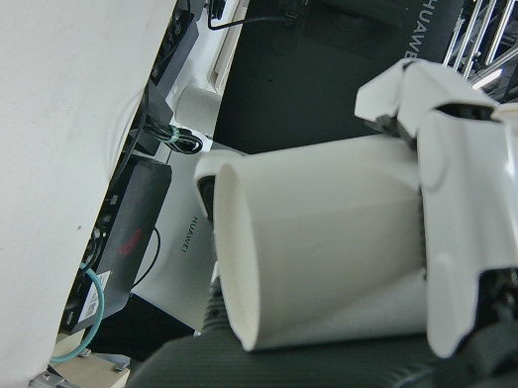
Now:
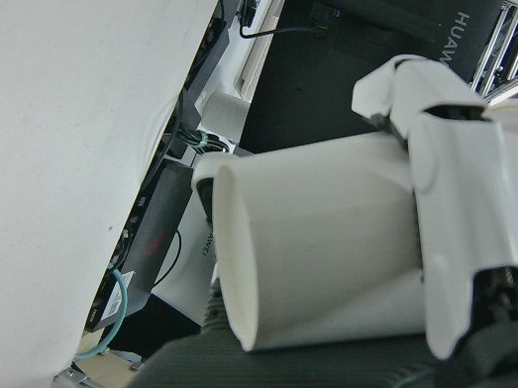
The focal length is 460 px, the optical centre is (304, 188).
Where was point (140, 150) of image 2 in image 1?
[105, 147]
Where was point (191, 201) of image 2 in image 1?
[168, 198]
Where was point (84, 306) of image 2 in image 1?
[57, 308]
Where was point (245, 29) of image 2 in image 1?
[214, 21]
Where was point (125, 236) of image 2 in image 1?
[96, 235]
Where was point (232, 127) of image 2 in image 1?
[205, 121]
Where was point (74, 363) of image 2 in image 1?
[51, 367]
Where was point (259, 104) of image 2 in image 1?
[232, 97]
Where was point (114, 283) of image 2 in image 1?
[90, 284]
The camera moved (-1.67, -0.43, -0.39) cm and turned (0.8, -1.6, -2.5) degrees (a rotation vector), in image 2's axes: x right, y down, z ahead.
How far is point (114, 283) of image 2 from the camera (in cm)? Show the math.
Match in image 1: (90, 284)
Lens distortion: small
With the camera's turn undone = (90, 284) rotated by (-0.8, 1.6, 2.5) degrees = (101, 280)
Disparity in x = 101 - 114 = -13 px
Pixels from centre = 101 - 304 = -203 px
Depth = (focal length × move right - pixels from centre × move ahead) / disparity = (460 × (-1.67) - (-203) × (-0.39)) / (-13) = (-768.2 - 79.17) / (-13) = -847.37 / (-13) = 65.2 cm
